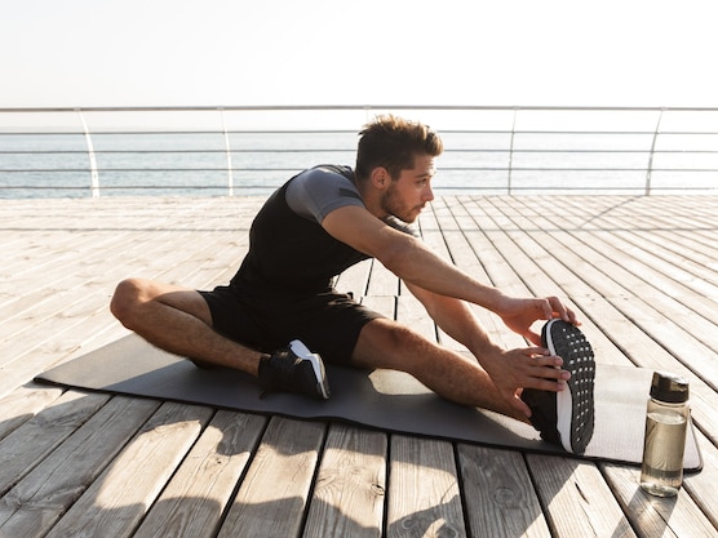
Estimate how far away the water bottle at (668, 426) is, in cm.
137.7
